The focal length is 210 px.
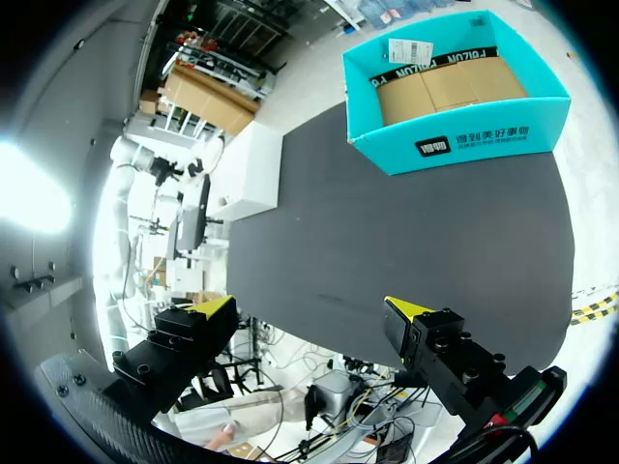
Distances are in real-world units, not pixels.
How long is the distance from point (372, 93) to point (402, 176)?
23.6 centimetres

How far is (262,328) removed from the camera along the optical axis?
1898 mm

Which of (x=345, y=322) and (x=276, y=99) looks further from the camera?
(x=276, y=99)

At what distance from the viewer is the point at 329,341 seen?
455 millimetres

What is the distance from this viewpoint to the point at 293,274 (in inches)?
23.07

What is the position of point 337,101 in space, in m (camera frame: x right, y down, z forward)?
(0.261, -1.209, 1.700)

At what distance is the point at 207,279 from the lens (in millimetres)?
3407

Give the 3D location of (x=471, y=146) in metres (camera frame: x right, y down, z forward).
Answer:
(0.269, -0.134, 0.242)

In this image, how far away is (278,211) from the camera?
69.1 cm

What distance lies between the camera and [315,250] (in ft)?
1.76

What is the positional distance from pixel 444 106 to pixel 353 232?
0.37 metres

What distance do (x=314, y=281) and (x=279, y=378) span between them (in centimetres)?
179.4

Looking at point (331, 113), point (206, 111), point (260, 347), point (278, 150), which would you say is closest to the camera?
point (331, 113)

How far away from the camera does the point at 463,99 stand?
0.933ft

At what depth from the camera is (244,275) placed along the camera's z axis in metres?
0.80

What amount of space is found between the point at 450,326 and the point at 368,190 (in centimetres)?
41.8

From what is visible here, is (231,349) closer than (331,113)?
No

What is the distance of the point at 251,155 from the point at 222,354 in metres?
2.12

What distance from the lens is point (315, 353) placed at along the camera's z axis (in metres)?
1.40

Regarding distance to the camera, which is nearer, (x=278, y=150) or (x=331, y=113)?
(x=331, y=113)

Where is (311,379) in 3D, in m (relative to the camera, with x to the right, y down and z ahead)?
(0.016, 1.264, 1.360)

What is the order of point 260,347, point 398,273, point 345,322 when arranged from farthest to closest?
1. point 260,347
2. point 345,322
3. point 398,273

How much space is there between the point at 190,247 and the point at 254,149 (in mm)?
1455
